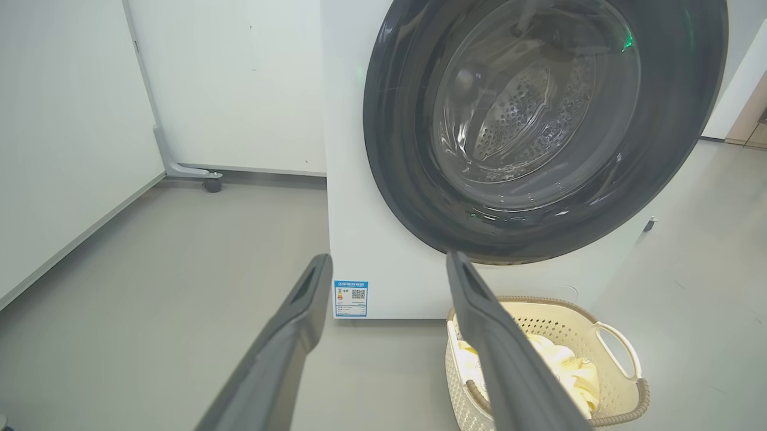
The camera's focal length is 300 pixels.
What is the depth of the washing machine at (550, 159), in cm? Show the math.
Real size ≈ 49.5 cm
Endpoints: (326, 159), (685, 159)
Apparent size = 685 - 326 = 359 px
Distance from the camera = focal length * real size / apparent size = 300 * 49.5 / 359 = 41.4 cm
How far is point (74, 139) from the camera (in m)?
0.667
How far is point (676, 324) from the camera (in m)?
0.689
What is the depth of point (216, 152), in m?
1.008
